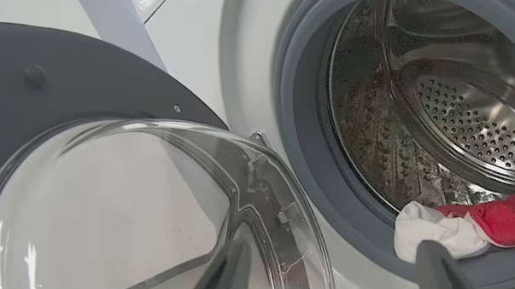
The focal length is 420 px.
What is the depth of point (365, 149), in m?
0.633
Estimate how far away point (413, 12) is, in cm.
60.8
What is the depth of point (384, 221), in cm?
50.9
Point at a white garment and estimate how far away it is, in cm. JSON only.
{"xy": [424, 224], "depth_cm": 46.5}
